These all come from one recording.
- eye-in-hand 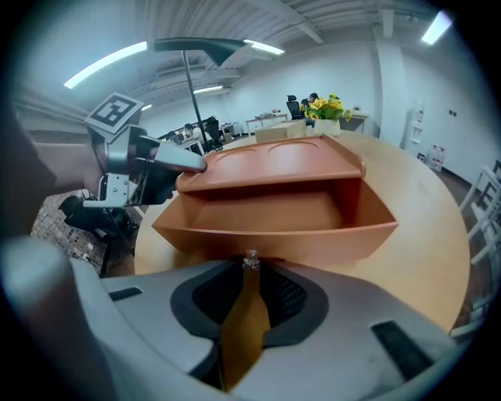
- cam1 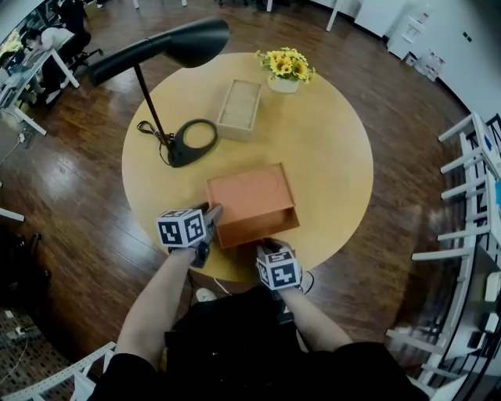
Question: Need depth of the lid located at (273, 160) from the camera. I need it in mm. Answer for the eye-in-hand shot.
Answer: 140 mm

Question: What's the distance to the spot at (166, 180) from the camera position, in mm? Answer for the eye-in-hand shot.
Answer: 167 mm

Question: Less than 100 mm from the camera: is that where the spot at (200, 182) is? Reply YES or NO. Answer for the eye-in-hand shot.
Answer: NO

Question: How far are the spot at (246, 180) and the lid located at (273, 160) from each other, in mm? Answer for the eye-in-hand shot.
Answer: 49 mm

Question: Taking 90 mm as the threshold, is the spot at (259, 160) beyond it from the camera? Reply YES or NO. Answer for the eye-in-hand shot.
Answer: YES

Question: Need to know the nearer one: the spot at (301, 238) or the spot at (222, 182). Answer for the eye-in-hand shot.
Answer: The spot at (301, 238)

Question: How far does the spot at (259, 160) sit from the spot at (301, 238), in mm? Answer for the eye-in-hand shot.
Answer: 108 mm

